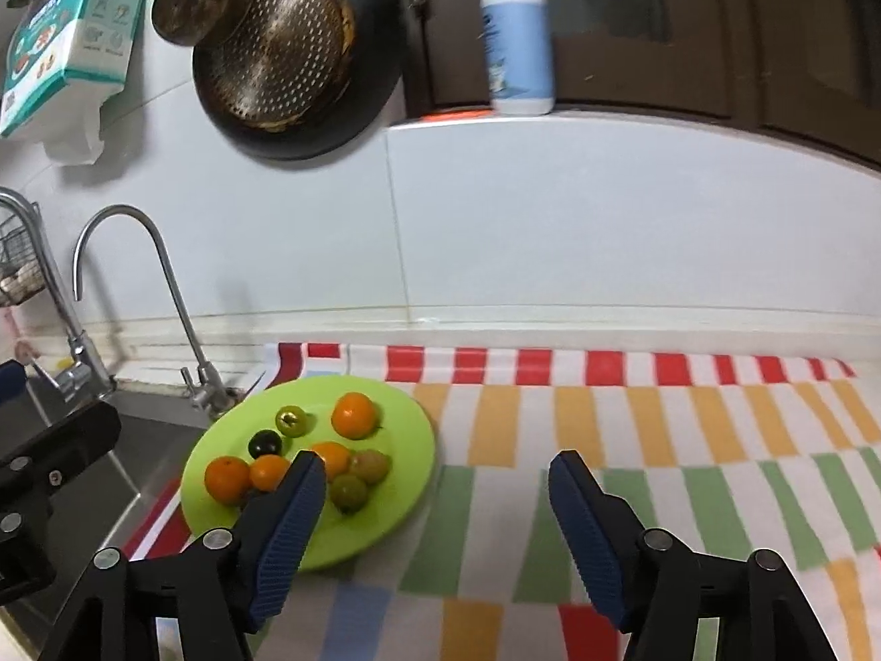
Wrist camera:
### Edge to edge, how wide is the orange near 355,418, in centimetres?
Roughly 4.0 centimetres.

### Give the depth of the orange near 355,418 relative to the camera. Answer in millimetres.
Roughly 334 millimetres.

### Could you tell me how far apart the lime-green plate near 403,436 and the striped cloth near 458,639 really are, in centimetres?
Roughly 17.3 centimetres.

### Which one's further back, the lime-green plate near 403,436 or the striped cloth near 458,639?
The lime-green plate.

